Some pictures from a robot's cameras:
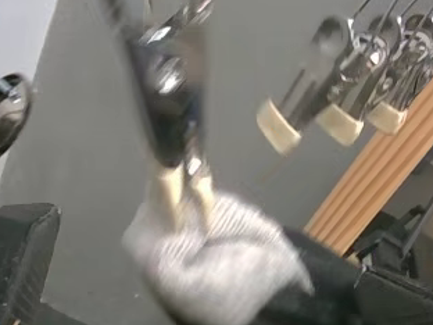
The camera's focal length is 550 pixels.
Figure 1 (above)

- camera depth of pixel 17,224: 8.0 centimetres
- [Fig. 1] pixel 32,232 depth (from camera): 7.9 centimetres
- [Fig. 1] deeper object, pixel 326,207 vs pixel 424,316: Pixel 326,207
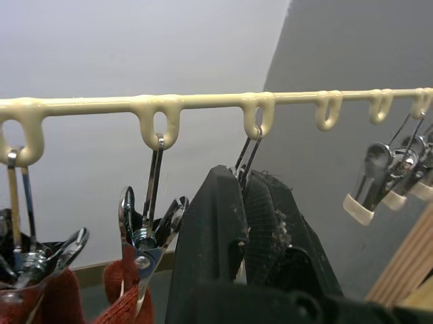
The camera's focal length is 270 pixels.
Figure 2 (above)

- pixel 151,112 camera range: 9.9 centimetres
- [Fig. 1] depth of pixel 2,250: 7.3 centimetres
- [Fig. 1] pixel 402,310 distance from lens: 8.8 centimetres
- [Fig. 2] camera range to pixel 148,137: 10.5 centimetres
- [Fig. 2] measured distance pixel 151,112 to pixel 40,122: 4.0 centimetres
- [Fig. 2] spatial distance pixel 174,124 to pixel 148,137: 1.2 centimetres
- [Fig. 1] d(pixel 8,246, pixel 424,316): 6.3 centimetres
